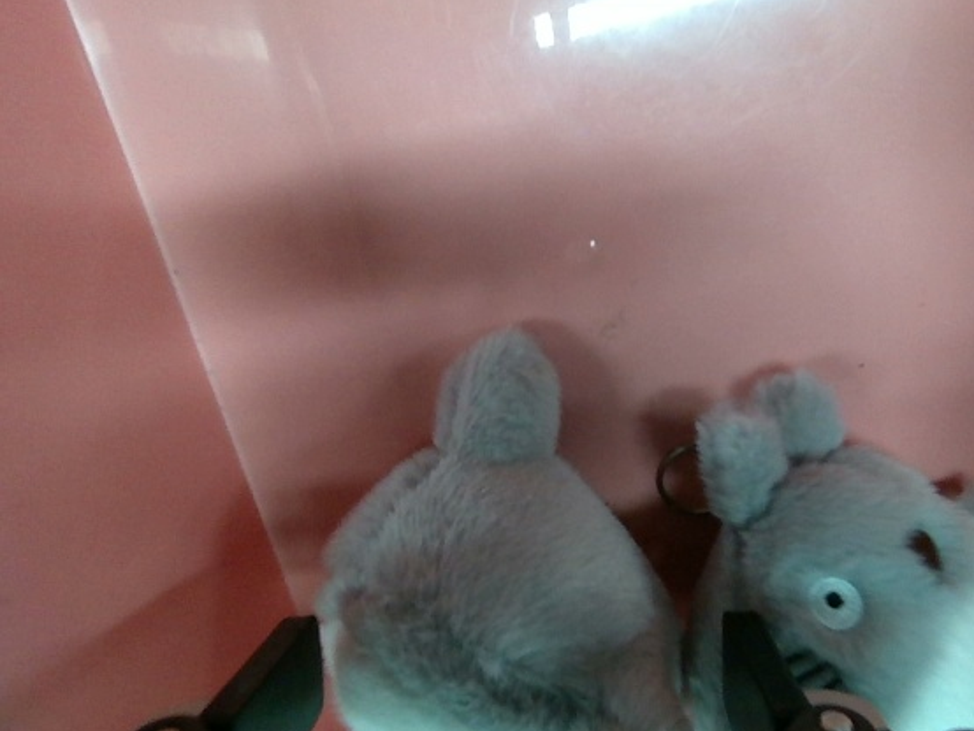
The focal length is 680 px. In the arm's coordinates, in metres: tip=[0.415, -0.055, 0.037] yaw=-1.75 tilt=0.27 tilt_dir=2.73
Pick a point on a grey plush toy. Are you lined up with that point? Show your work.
Grey plush toy: at (503, 607)
Going straight down, the gripper lands at: (521, 626)
Error right in the picture ≈ 0.000 m
Error up in the picture ≈ 0.024 m
Picture right, in the arm's axes = (cos(yaw), sin(yaw)) = (cos(-1.75), sin(-1.75)) = (-0.178, -0.984)
Picture up, in the arm's axes = (-sin(yaw), cos(yaw)) = (0.984, -0.178)
Move = error right × picture right + error up × picture up = 0.000 × (-0.178, -0.984) + 0.024 × (0.984, -0.178) = (0.024, -0.004) m
New position = tip + move = (0.415, -0.055) + (0.024, -0.004) = (0.439, -0.059) m
Distance to move = √(0.024² + (-0.004)²) = 0.024 m
Lined up (within 0.02 m)? 0.024 ≥ 0.02, so no
